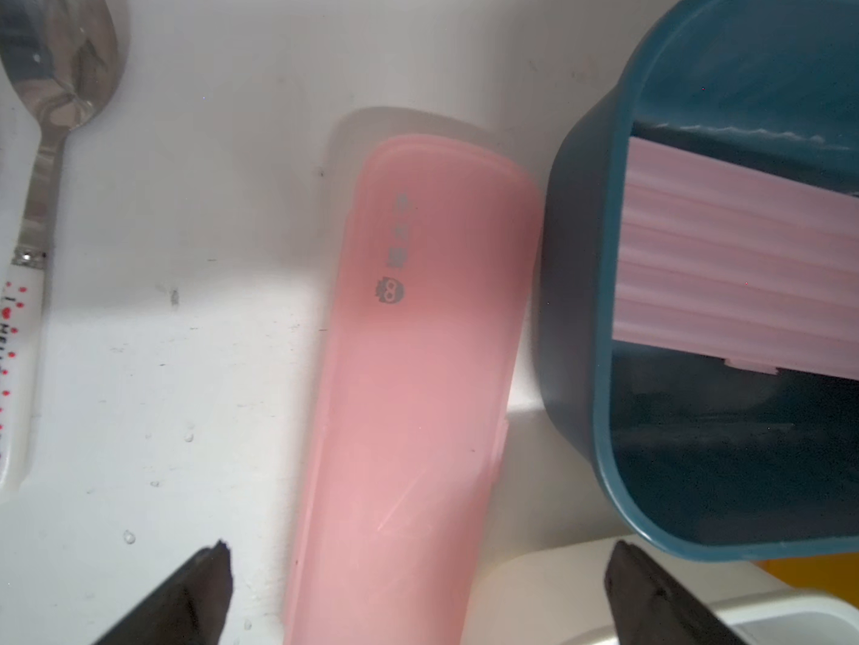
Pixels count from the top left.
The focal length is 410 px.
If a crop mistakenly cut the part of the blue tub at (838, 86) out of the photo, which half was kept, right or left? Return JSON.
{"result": "left"}
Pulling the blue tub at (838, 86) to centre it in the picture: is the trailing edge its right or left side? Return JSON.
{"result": "right"}
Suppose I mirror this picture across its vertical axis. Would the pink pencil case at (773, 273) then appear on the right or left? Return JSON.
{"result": "left"}
